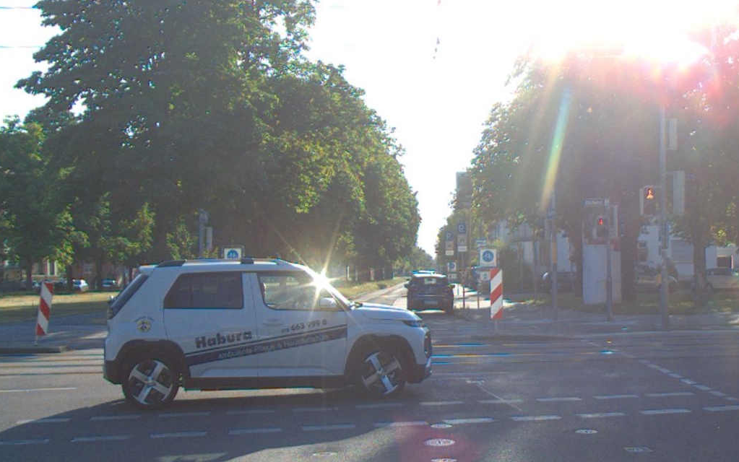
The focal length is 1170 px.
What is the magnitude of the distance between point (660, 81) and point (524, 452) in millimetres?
25739

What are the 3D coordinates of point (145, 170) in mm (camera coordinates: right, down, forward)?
(-6687, -1736, 36093)

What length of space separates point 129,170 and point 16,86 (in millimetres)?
4331

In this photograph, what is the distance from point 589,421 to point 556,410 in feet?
2.90

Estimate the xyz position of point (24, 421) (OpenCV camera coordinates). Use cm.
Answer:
(-357, 190, 1252)

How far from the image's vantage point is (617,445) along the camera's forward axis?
9935mm

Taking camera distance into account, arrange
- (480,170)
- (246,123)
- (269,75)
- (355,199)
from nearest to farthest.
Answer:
1. (246,123)
2. (269,75)
3. (480,170)
4. (355,199)

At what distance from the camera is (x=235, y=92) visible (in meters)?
38.8

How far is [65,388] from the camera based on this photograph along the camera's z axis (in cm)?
1559

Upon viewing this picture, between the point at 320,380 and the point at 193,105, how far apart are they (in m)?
25.9

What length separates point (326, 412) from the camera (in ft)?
41.4

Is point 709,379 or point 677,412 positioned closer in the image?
point 677,412

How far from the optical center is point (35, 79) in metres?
38.0

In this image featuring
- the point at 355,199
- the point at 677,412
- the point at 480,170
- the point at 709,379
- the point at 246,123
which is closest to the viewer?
the point at 677,412

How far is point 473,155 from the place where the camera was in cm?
5477

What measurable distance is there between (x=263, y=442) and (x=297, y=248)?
192 feet

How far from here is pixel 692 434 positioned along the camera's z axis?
10362 mm

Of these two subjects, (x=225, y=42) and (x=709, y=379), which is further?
(x=225, y=42)

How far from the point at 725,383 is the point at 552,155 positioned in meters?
29.7

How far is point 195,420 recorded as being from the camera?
40.0 feet

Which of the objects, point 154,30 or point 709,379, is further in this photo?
point 154,30

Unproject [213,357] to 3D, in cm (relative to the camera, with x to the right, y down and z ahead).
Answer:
(-174, 136, 1334)

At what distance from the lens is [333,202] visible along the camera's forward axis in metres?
69.3
